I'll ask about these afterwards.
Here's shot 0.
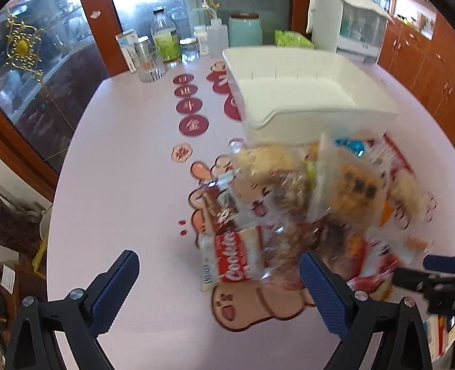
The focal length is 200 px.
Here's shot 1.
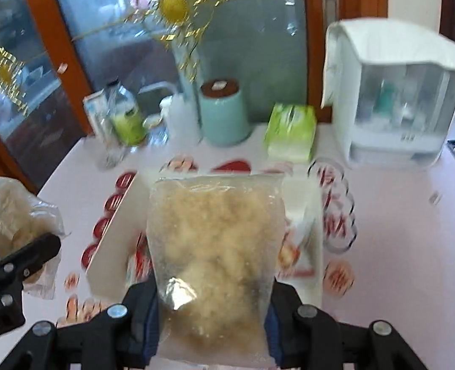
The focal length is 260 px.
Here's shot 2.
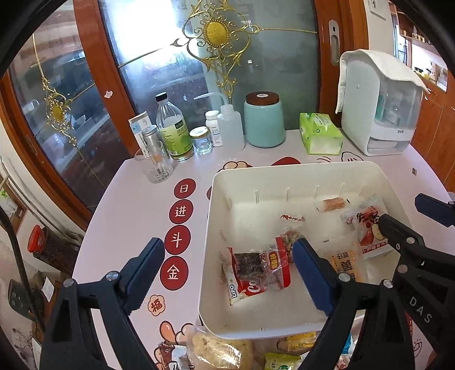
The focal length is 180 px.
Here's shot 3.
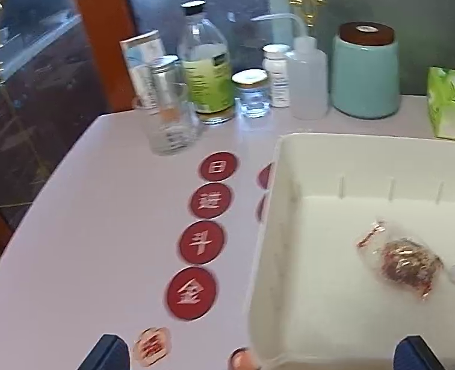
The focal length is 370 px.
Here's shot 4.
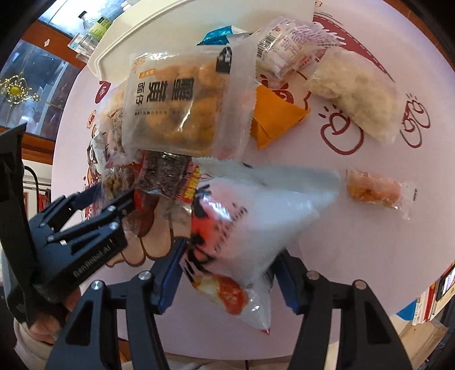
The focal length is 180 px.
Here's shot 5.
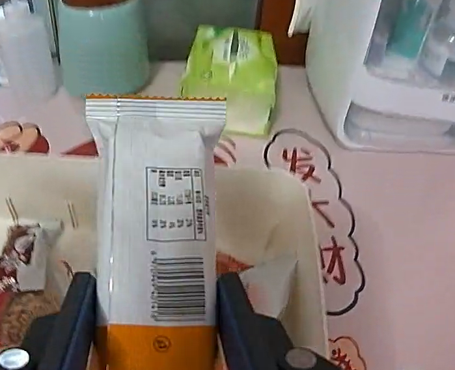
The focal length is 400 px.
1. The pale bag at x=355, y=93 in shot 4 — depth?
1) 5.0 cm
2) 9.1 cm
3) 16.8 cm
2
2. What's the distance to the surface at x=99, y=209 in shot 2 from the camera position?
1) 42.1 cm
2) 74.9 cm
1
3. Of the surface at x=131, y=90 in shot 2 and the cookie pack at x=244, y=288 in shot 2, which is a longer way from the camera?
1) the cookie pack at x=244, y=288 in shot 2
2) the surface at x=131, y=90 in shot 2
2
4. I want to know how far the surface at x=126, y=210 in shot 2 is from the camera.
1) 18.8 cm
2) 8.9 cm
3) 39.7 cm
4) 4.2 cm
3
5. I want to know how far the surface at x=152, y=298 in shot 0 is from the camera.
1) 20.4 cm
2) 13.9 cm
1
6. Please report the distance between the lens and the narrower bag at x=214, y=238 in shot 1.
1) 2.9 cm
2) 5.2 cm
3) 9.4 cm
3
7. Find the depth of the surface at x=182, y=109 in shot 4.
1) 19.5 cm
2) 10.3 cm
2
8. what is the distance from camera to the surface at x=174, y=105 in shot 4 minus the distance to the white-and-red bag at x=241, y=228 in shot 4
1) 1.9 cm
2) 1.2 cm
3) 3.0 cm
3
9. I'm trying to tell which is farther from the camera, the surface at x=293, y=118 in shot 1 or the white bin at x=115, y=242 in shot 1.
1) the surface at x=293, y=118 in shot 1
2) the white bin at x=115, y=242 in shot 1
1
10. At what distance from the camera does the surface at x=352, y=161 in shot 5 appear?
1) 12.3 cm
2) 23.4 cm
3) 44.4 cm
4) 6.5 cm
3
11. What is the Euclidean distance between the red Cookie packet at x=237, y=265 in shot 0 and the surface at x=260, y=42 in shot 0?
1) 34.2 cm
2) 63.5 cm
2
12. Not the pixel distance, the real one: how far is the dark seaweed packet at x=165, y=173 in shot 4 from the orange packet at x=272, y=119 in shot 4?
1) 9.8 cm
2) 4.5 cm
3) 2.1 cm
1
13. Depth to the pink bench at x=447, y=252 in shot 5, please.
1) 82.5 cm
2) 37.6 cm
2
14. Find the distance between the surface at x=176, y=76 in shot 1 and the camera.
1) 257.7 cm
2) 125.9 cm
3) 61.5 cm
3
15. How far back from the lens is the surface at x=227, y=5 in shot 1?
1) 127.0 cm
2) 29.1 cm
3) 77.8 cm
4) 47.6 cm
4
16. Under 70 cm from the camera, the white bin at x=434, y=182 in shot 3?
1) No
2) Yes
2
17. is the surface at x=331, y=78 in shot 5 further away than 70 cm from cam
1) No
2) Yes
1
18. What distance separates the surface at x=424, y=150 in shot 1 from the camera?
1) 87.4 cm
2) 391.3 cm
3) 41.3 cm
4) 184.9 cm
3
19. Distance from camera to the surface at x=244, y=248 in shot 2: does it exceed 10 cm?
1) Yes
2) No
1
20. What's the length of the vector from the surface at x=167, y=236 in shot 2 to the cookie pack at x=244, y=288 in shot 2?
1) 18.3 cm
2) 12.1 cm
1
